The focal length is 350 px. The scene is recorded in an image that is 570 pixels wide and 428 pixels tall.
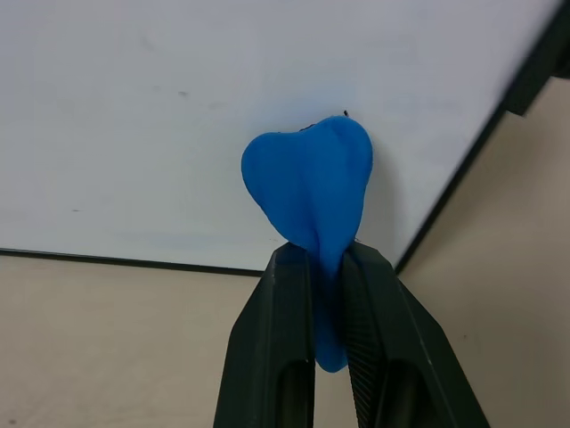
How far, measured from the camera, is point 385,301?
69 millimetres

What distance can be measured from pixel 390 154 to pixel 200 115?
0.060m

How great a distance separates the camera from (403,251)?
0.151m

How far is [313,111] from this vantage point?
102mm

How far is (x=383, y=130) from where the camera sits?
0.105 meters

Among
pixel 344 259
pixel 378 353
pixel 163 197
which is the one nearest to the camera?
pixel 378 353

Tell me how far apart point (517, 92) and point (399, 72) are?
0.110 ft

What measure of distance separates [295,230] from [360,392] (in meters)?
0.039

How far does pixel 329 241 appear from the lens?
0.086m

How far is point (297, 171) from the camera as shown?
0.090 meters

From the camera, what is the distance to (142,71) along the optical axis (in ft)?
0.312

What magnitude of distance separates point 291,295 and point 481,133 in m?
0.080

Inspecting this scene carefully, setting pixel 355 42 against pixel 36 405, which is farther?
pixel 36 405

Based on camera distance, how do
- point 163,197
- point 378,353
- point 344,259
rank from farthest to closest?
point 163,197
point 344,259
point 378,353

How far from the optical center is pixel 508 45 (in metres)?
0.088

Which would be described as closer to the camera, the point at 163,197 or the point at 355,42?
the point at 355,42

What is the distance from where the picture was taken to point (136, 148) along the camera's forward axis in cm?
11.3

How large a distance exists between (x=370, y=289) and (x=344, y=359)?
26 millimetres

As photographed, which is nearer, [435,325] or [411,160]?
[435,325]

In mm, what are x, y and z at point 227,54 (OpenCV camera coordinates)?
(-14, -42, 92)

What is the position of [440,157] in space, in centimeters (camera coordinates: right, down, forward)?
(5.1, -1.8, 11.1)

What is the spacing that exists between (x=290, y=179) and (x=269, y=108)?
0.085 feet

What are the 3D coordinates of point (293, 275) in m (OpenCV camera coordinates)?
(0.003, 0.013, 0.075)
